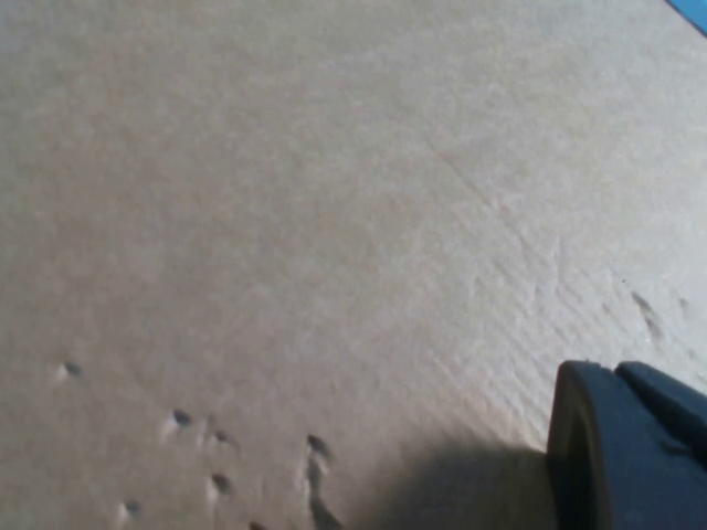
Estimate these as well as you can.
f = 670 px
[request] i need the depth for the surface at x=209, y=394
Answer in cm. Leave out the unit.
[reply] 10.0
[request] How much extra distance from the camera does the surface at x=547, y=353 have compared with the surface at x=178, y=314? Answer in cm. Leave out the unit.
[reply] 2.1
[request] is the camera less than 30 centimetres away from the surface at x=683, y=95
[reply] Yes
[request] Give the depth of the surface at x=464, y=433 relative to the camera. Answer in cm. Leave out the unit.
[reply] 11.1
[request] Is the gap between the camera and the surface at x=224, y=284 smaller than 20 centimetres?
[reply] Yes
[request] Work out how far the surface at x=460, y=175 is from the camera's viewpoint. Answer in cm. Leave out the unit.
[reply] 14.9
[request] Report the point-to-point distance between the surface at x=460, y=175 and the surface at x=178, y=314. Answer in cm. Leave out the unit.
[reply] 7.3
